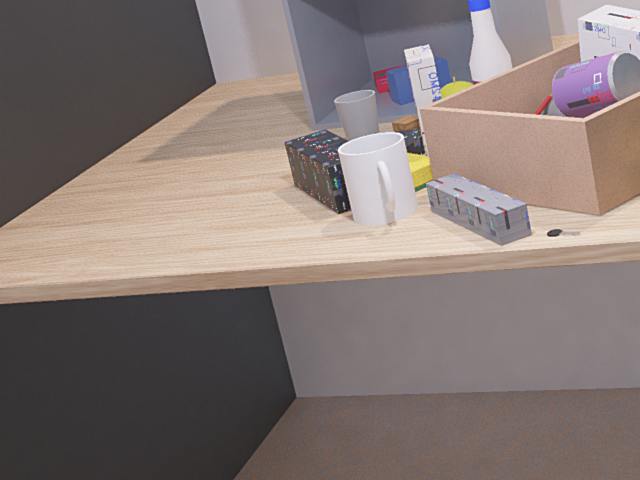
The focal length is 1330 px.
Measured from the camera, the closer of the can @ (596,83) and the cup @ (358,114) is the can.
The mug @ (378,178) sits 1.8 meters from the camera.
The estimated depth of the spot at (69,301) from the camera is 2.4 meters.
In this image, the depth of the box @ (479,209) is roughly 1.6 meters.
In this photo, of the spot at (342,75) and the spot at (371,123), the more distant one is the spot at (342,75).
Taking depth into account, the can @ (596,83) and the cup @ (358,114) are 0.4 meters apart.
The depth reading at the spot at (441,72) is 2.3 meters.
